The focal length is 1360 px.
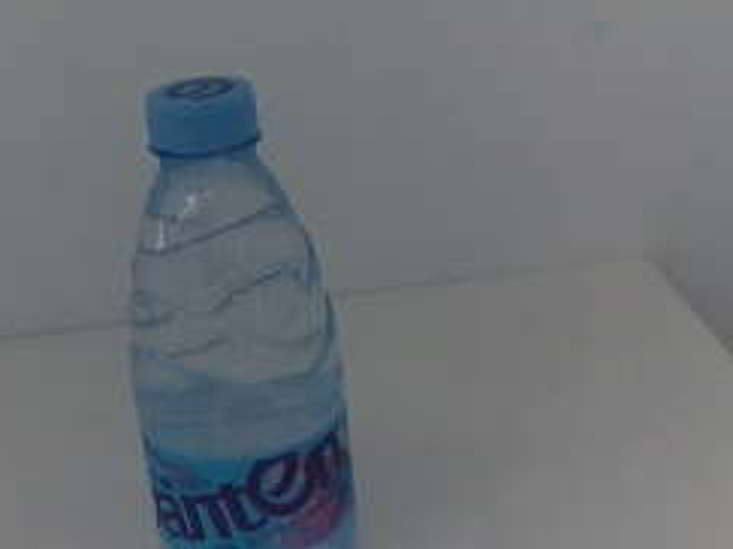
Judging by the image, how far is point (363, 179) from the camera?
25.20 inches

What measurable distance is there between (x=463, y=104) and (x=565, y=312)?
10.6cm

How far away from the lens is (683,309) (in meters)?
0.622

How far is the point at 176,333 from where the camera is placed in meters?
0.391

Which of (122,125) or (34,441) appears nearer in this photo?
(34,441)

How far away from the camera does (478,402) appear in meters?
0.554

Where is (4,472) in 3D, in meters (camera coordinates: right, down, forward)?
(-0.142, 0.077, 0.523)

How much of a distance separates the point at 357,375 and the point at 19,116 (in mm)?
192

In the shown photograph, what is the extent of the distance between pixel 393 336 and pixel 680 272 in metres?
0.157

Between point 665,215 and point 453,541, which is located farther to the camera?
point 665,215

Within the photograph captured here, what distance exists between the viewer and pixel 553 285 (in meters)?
0.655

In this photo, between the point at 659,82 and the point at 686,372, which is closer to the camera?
the point at 686,372

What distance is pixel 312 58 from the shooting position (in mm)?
613

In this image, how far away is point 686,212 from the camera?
0.668 metres

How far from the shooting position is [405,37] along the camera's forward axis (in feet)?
2.017

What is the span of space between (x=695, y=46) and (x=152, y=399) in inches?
13.47

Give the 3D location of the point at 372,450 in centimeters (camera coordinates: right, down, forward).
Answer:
(0.2, 6.8, 52.3)
